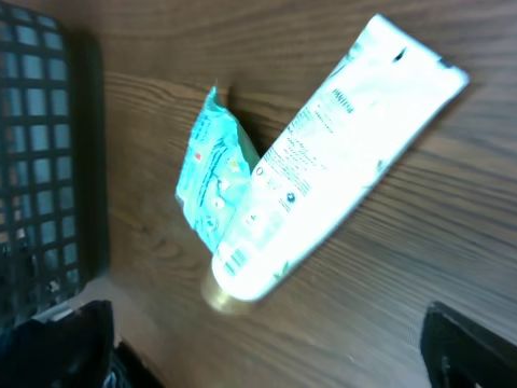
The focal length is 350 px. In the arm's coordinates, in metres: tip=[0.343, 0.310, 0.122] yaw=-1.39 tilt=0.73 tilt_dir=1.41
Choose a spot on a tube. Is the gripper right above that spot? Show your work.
Tube: at (392, 82)
Where the gripper would land: (419, 219)
Offset right in the picture ~ -0.007 m
Offset up in the picture ~ 0.070 m
Picture right, in the arm's axes = (cos(yaw), sin(yaw)) = (cos(-1.39), sin(-1.39)) = (0.180, -0.984)
Picture up, in the arm's axes = (-sin(yaw), cos(yaw)) = (0.984, 0.180)
Move = offset right * picture right + offset up * picture up = -0.007 * (0.180, -0.984) + 0.070 * (0.984, 0.180) = (0.068, 0.019) m
Target = tip + move = (0.343, 0.310) + (0.068, 0.019) = (0.411, 0.329) m
Distance to move = sqrt(0.068**2 + 0.019**2) = 0.071 m
Lined up (within 0.02 m)? 0.071 >= 0.02, so no
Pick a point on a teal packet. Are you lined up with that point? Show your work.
Teal packet: at (222, 157)
Where the gripper would land: (419, 219)
Offset right in the picture ~ -0.126 m
Offset up in the picture ~ 0.027 m
Picture right, in the arm's axes = (cos(yaw), sin(yaw)) = (cos(-1.39), sin(-1.39)) = (0.180, -0.984)
Picture up, in the arm's axes = (-sin(yaw), cos(yaw)) = (0.984, 0.180)
Move = offset right * picture right + offset up * picture up = -0.126 * (0.180, -0.984) + 0.027 * (0.984, 0.180) = (0.004, 0.129) m
Target = tip + move = (0.343, 0.310) + (0.004, 0.129) = (0.347, 0.439) m
Distance to move = sqrt(0.004**2 + 0.129**2) = 0.129 m
Lined up (within 0.02 m)? 0.129 >= 0.02, so no
